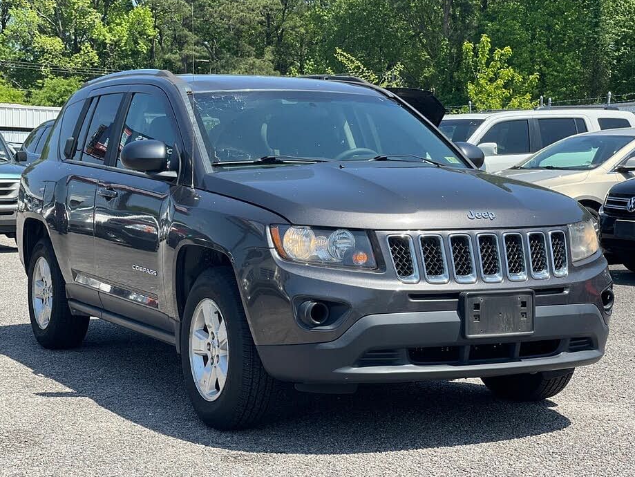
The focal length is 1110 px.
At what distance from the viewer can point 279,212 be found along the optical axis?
16.6ft

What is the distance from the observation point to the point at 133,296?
6.45 metres

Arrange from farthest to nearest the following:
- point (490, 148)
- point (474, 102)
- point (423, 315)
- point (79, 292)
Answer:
point (474, 102), point (490, 148), point (79, 292), point (423, 315)

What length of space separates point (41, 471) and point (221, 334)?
108 cm

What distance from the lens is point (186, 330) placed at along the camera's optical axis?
222 inches

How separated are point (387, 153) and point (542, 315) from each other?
64.0 inches

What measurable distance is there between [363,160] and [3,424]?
234 centimetres

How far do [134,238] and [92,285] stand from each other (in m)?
0.89

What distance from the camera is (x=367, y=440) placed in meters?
5.29

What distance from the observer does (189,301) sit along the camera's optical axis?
5.56 meters

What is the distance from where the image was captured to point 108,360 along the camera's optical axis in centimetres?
753

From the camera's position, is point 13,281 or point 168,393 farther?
point 13,281

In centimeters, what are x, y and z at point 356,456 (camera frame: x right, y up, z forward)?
(17, -98, 500)

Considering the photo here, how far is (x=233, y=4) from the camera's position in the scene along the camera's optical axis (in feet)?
247

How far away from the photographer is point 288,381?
5.22 m

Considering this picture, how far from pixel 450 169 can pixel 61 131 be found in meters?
3.32

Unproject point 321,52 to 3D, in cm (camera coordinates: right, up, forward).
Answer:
(29, 1319, 7878)

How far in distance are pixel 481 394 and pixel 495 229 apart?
1597mm

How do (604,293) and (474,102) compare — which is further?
(474,102)

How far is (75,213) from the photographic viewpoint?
7.20m

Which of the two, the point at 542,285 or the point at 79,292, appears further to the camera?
the point at 79,292

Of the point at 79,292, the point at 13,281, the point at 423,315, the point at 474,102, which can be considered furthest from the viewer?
the point at 474,102

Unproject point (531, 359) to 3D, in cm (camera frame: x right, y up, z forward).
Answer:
(100, -57, 523)
